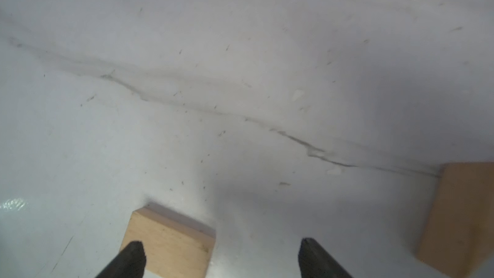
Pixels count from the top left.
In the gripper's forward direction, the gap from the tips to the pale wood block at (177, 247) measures 1.1 in.
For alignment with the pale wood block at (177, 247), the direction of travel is left.
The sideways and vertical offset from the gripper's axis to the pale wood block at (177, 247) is 1.1 in to the left and 1.4 in down.
